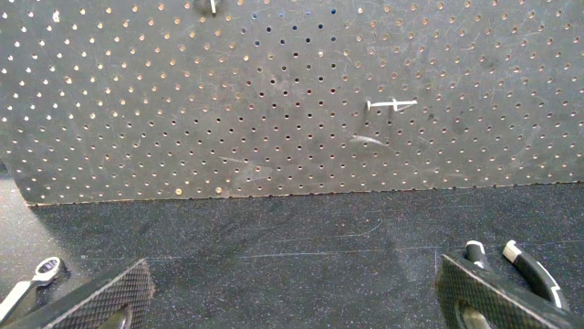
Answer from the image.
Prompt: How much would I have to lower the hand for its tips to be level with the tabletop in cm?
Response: 14.7 centimetres

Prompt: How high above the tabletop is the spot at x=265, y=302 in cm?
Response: 0.0 centimetres

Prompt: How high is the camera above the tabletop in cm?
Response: 22.7 centimetres

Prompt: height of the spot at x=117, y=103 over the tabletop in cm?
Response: 12.9 centimetres

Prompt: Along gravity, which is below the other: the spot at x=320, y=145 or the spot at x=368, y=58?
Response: The spot at x=320, y=145

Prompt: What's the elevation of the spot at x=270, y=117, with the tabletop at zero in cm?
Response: 10.5 centimetres

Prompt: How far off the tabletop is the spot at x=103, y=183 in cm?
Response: 2.8 centimetres

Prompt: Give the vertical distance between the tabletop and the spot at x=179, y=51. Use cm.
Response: 18.0 centimetres

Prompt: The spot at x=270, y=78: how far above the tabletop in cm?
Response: 14.7 centimetres

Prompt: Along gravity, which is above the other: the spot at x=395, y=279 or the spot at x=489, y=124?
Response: The spot at x=489, y=124

